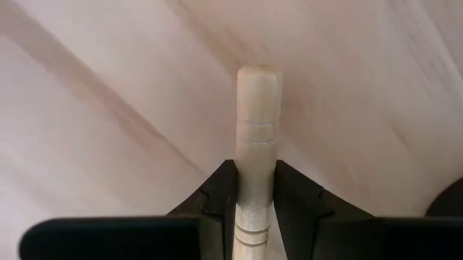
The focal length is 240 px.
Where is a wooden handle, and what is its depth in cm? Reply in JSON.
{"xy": [259, 79], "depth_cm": 8.2}
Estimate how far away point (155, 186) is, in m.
0.128
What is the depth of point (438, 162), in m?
0.144
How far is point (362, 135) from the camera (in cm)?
13.3
